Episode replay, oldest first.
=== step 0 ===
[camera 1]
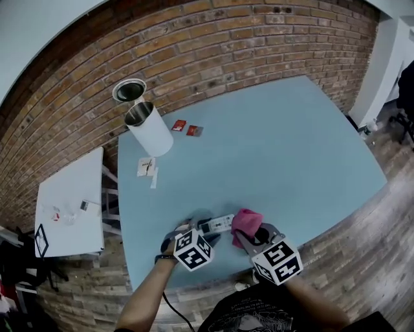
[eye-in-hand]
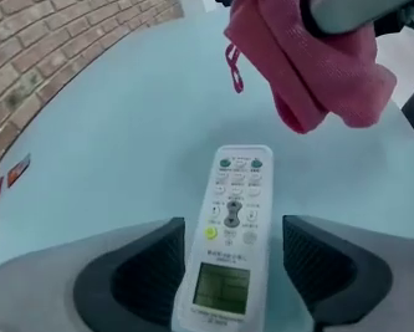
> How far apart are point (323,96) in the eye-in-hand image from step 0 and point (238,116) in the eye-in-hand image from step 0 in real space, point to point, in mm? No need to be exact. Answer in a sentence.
The distance is about 119 millimetres.
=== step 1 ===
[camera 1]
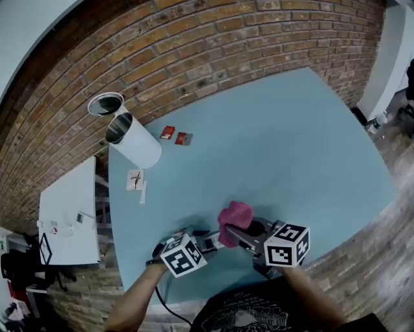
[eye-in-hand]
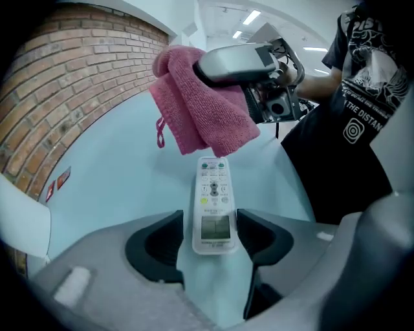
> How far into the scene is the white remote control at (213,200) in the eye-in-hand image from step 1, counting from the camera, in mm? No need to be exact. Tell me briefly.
Estimated at 75 millimetres.
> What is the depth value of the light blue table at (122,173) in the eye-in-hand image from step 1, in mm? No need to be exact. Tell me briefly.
Close to 144 millimetres.
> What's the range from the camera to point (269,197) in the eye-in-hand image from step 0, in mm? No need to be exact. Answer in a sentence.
Its depth is about 127 millimetres.
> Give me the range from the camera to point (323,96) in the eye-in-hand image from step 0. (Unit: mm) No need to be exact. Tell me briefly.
Roughly 89 millimetres from the viewpoint.
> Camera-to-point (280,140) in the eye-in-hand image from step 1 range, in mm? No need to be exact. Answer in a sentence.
I'd estimate 234 millimetres.
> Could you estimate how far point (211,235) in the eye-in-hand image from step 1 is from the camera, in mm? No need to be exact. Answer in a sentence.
The camera is 60 millimetres from point (211,235) in the eye-in-hand image from step 1.
